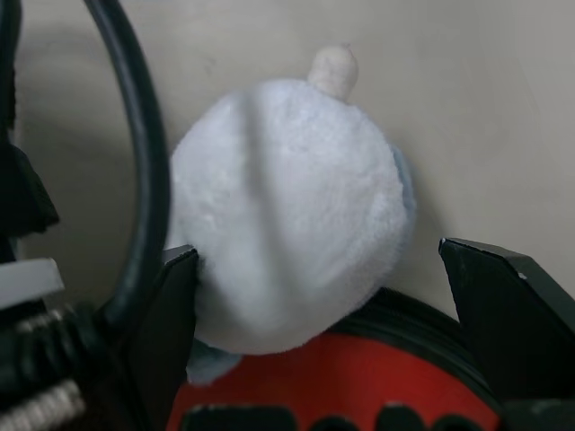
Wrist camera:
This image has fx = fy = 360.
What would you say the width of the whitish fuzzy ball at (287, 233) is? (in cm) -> Around 6.3 cm across.
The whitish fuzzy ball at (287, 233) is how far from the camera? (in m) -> I'd say 0.085 m.
